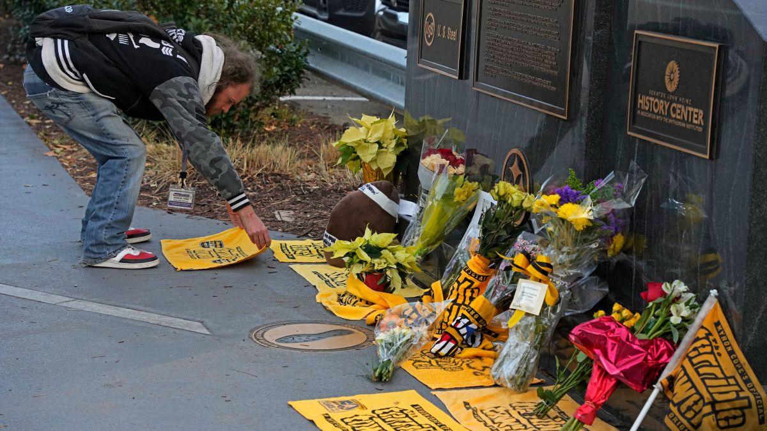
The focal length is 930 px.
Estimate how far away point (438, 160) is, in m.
5.148
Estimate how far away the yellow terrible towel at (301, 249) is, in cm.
575.0
